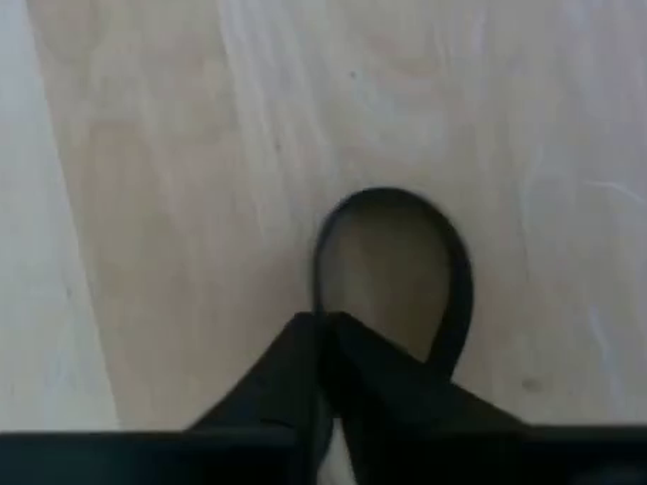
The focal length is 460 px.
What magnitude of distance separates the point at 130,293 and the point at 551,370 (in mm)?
96

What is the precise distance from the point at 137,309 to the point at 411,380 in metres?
0.068

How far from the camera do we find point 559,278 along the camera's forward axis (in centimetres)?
10.1

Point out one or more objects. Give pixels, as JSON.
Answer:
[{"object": "black rubber band", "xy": [394, 276]}]

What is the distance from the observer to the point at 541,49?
3.82 inches

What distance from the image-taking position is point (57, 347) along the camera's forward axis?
10.9cm

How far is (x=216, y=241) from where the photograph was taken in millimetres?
104

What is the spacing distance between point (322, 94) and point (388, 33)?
0.72 inches

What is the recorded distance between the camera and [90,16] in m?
0.102

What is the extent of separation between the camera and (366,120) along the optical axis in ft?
0.329

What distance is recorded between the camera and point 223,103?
10.2 centimetres

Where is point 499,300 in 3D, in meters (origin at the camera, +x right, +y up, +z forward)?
(0.037, -0.012, 0.102)

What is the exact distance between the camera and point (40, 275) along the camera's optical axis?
108 mm

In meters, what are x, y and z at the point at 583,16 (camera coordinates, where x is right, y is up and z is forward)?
(0.051, 0.044, 0.096)

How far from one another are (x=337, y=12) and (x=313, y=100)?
19 mm
